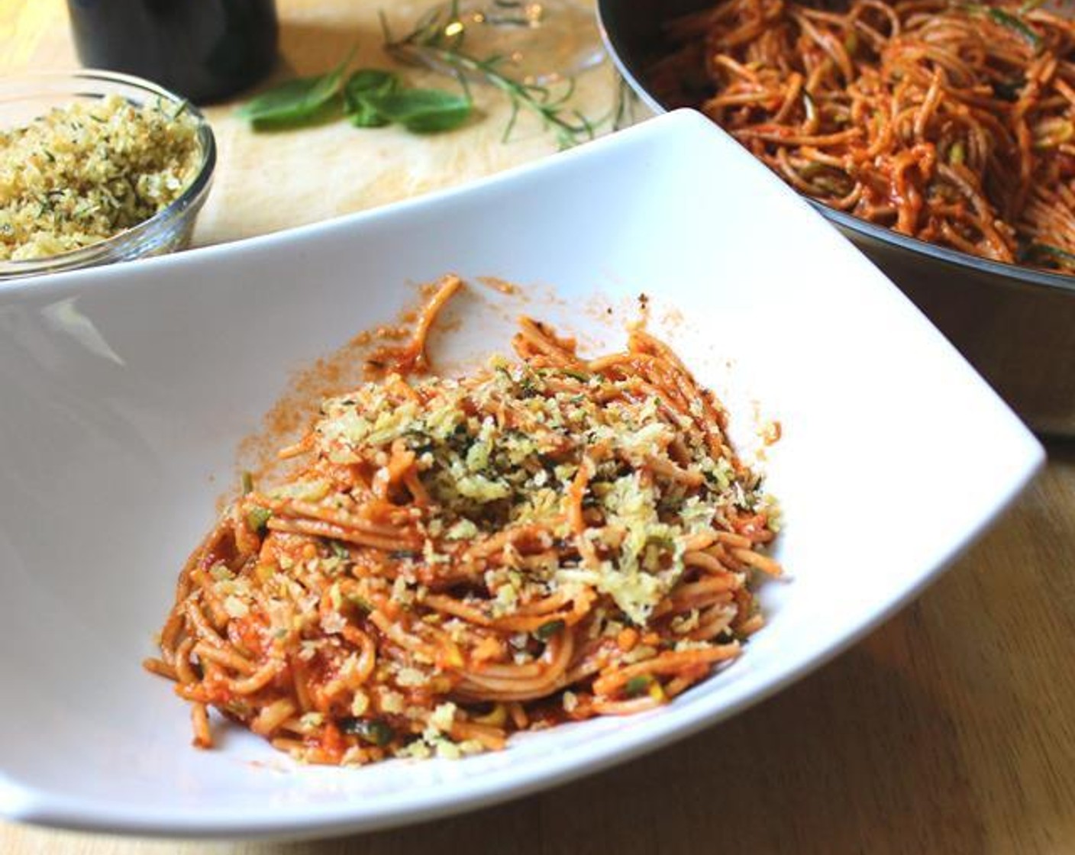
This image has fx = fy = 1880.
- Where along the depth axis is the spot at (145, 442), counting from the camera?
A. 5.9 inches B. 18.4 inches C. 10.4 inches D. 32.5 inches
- B
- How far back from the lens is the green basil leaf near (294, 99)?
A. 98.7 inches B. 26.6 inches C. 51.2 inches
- B
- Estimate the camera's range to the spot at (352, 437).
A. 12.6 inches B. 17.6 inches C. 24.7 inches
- B
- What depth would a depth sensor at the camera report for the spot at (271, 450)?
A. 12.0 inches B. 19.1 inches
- B
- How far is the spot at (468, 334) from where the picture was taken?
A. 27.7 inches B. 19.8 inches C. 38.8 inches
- B
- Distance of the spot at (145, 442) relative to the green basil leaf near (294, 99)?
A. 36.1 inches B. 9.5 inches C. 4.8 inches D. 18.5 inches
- B
